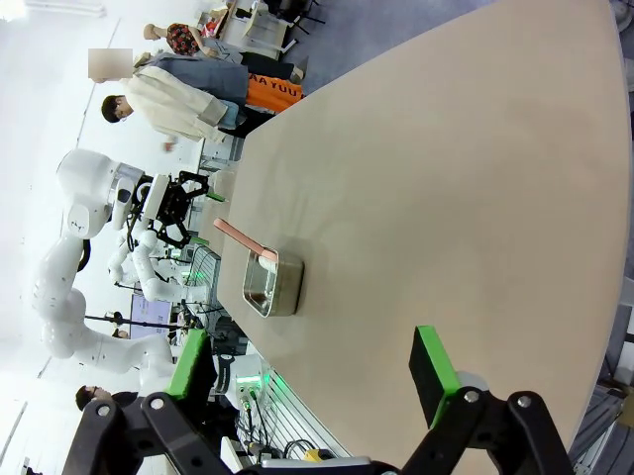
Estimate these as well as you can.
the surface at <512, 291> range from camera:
0.285m
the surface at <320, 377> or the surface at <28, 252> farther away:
the surface at <28, 252>
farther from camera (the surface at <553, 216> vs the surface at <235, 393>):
the surface at <235, 393>
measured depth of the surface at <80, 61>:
3.974m
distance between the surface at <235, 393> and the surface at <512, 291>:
0.985m
